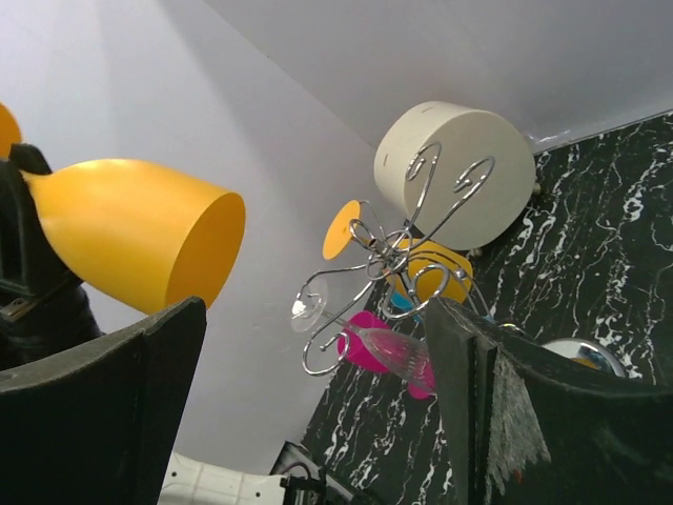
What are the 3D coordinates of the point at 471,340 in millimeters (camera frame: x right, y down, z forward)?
(33, 21, 102)

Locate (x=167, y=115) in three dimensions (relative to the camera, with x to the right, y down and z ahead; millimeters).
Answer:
(-347, -289, 842)

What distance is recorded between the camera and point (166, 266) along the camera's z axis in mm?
185

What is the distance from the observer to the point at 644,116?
25.82 inches

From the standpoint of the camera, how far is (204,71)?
2.896 ft

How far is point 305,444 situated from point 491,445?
88.0cm

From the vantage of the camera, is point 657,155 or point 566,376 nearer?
point 566,376

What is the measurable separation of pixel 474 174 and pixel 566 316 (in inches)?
10.33

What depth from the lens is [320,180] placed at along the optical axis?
1006 mm

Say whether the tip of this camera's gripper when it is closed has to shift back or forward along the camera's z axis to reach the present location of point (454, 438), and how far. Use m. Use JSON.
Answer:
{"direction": "back", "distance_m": 0.035}

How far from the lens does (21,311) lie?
24.9cm

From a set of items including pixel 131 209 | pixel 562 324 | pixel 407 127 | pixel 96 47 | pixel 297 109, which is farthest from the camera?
pixel 297 109

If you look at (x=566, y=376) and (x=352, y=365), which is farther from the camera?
(x=352, y=365)

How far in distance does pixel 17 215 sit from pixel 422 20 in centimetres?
71.3

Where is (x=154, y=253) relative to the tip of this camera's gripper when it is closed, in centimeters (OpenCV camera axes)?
(-7.5, -1.8, 3.7)

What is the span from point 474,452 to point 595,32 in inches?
28.53

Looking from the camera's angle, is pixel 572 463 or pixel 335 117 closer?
pixel 572 463

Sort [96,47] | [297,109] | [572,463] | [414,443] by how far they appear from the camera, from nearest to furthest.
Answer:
[572,463]
[414,443]
[96,47]
[297,109]

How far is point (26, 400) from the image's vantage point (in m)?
0.059

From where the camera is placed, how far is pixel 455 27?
708 mm

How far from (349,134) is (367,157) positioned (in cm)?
7.5

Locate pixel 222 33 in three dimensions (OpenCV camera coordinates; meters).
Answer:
(-0.253, -0.492, 0.904)

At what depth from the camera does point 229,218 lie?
0.222 m

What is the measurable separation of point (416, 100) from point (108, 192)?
807 millimetres

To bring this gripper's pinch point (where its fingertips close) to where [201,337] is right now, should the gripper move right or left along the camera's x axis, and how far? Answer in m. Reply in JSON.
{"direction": "left", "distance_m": 0.039}

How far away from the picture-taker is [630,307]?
0.504 m

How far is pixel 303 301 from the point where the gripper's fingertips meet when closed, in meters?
0.295
